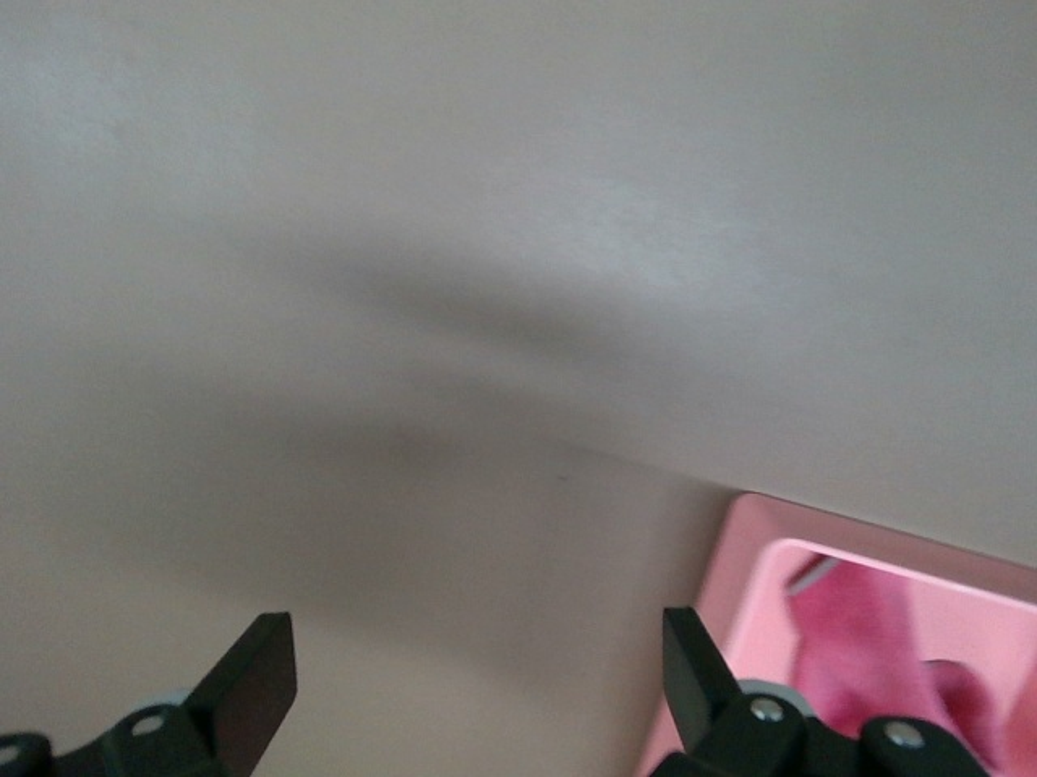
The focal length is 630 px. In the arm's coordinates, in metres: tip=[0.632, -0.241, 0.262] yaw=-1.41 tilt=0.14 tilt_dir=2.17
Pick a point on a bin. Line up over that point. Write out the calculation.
Bin: pixel (760, 552)
Where the gripper would land: (550, 411)
Gap right in the image ~ 0.118 m
Gap up in the image ~ -0.058 m
Image right, in the arm's axes = (cos(yaw), sin(yaw)) = (cos(-1.41), sin(-1.41)) = (0.160, -0.987)
Image up, in the arm's axes = (-sin(yaw), cos(yaw)) = (0.987, 0.160)
Move = gap right * image right + gap up * image up = 0.118 * (0.160, -0.987) + (-0.058) * (0.987, 0.160) = (-0.038, -0.126) m
New position = tip + move = (0.632, -0.241) + (-0.038, -0.126) = (0.594, -0.367) m
Length of the move = sqrt((-0.038)**2 + (-0.126)**2) = 0.132 m
Lined up already (within 0.02 m)? 0.132 >= 0.02, so no
